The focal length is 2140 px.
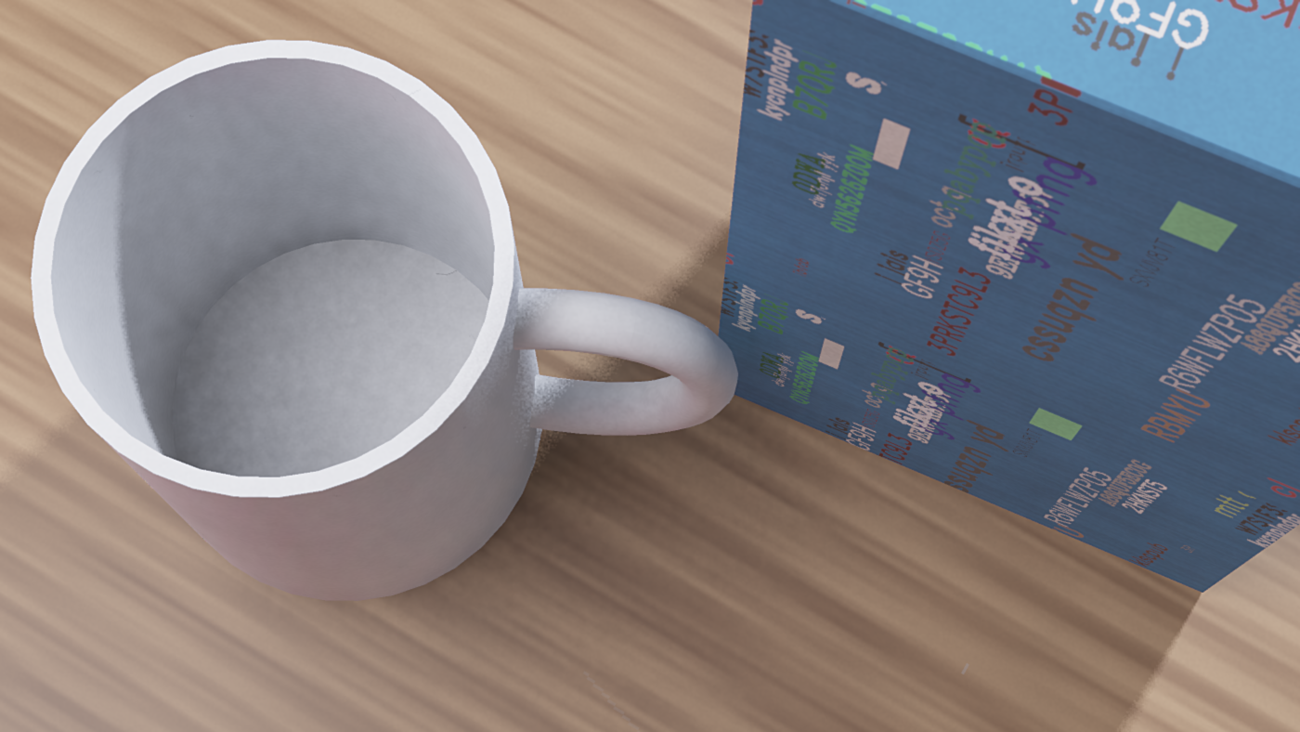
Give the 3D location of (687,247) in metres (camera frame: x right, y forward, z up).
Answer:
(0.008, 0.431, 0.024)

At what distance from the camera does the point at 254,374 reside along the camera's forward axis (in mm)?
419

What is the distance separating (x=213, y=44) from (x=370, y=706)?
0.141m

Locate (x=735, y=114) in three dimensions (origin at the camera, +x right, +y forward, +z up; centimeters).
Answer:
(1.8, 43.9, 5.1)

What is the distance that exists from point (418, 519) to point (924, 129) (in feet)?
0.435

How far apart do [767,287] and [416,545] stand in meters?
0.081

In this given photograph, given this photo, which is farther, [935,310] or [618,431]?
[618,431]

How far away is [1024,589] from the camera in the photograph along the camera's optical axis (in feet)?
1.350

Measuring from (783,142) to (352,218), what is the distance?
0.144 meters

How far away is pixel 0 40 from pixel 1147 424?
0.250 m

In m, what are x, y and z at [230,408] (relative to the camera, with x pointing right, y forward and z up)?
(-0.082, 0.417, -0.008)

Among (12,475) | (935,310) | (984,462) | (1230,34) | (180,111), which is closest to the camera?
(1230,34)

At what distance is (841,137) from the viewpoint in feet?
0.929

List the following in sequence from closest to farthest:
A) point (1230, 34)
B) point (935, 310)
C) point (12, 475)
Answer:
point (1230, 34) < point (935, 310) < point (12, 475)

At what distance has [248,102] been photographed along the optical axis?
35.8 cm

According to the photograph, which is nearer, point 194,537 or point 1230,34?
point 1230,34

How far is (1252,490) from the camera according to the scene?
1.127 feet

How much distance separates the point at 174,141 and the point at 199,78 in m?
0.018

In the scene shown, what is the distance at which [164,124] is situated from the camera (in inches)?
13.84

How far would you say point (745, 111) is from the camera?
0.289 metres

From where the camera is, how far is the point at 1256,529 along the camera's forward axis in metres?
0.361

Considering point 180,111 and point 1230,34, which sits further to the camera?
point 180,111

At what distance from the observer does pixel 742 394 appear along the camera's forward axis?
0.419m
